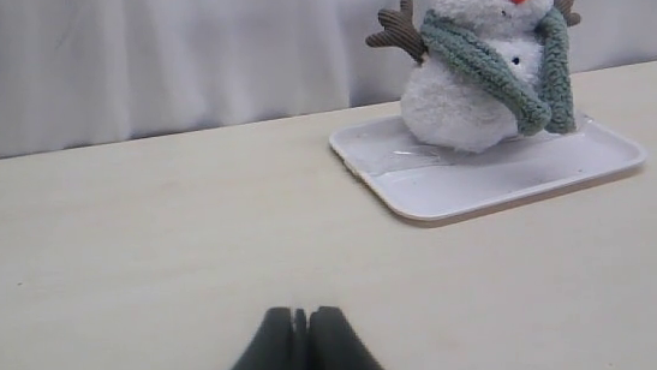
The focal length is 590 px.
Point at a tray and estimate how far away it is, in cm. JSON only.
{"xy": [426, 183], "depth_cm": 53.8}
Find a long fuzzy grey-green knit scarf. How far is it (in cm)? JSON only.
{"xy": [547, 108], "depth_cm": 48.7}
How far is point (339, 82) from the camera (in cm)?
69.6
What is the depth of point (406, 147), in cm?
60.3
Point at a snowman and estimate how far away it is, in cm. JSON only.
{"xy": [488, 83], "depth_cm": 49.9}
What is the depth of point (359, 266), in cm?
44.8
